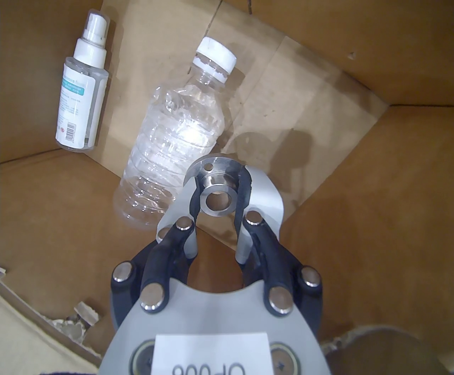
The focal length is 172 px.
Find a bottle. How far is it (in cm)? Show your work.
Pixel: (173, 142)
Opposite edges: (123, 217), (227, 48)
Apparent size = √((227 - 123)² + (217 - 48)²) = 198 px
Real size ≈ 18.1 cm
Distance from the camera = focal length × real size / apparent size = 172 × 18.1 / 198 = 15.7 cm
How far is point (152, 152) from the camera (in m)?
0.152
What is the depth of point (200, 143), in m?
0.145
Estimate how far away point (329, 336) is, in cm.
8.3
